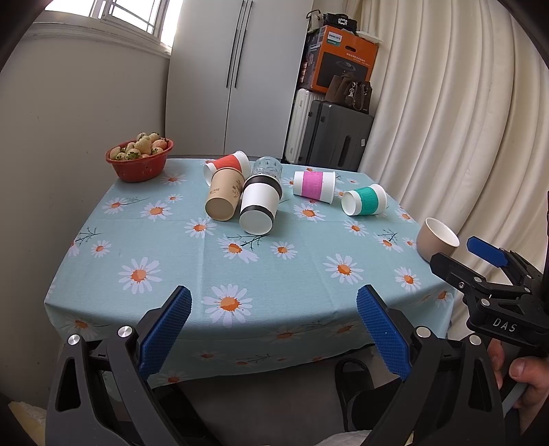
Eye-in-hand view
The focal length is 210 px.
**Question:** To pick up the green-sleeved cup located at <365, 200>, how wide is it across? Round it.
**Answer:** 6 centimetres

